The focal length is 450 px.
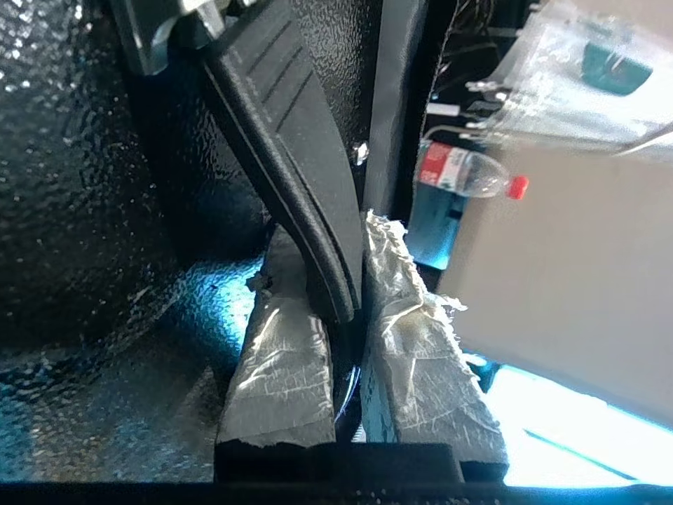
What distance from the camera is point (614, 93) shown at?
0.575 m

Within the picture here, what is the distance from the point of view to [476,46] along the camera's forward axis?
0.622m

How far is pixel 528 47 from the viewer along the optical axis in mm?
555

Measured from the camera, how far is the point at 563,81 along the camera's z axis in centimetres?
57.4

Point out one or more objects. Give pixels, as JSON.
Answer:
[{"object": "case", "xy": [8, 176]}]
